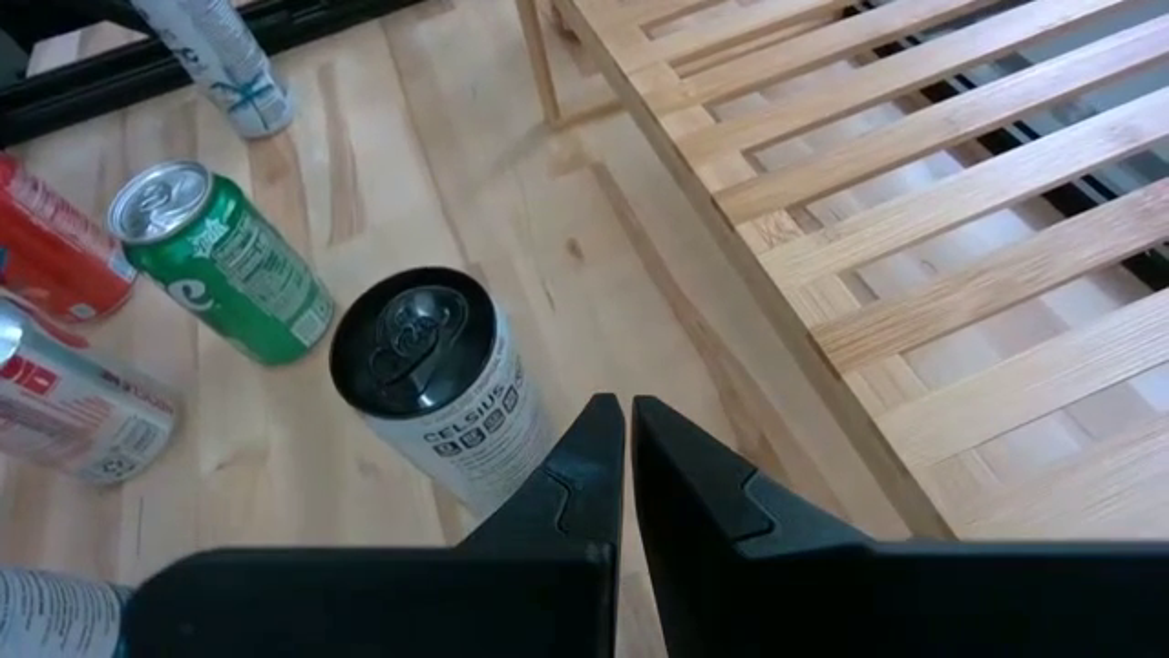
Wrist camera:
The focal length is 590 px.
[request] Trimming the image upward from its lower edge, which of the black-topped can located at <424, 357> or the green can located at <205, 245> is the last to be trimmed off?
[reply] the green can
[request] With only leftward moves allowed in the camera's view, which of the red can located at <66, 271> or the black-topped can located at <424, 357> should be moved to close the gap between them?
[reply] the black-topped can
[request] After a left-right flip of the picture, where would the black-topped can located at <424, 357> sit relative to the red can located at <66, 271>: right or left?
[reply] left
[request] Compared with panning right, does panning the camera left carry more or less chance of the green can located at <205, 245> blocking the middle of the view?
[reply] more
